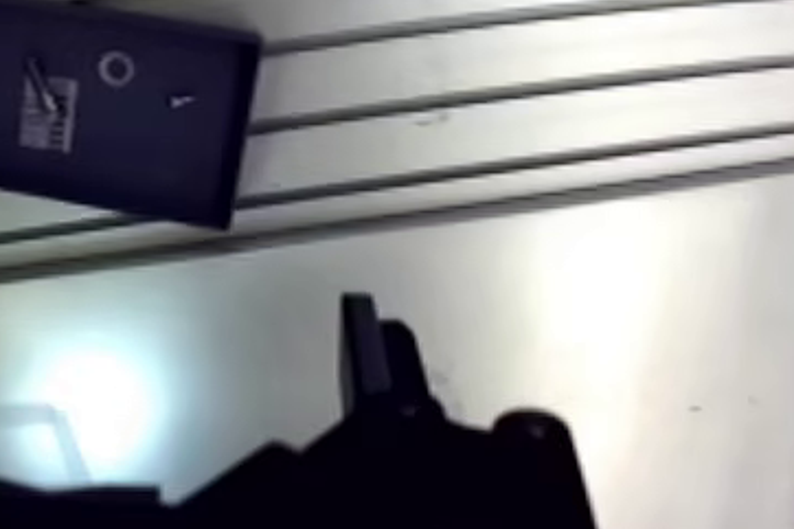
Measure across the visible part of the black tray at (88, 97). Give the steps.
True size: about 13.0 cm
Edge pixels: (71, 200), (104, 10)
Size in pixels = sqrt((104 - 71)^2 + (200 - 10)^2) = 193 px
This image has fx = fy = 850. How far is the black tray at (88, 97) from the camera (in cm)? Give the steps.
Distance = focal length * true size / size in pixels = 850 * 13.0 / 193 = 57.3 cm
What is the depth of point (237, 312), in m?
0.59
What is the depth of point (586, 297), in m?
0.57
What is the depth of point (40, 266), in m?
0.59
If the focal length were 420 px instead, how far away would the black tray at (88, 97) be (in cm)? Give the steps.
Distance = focal length * true size / size in pixels = 420 * 13.0 / 193 = 28.3 cm
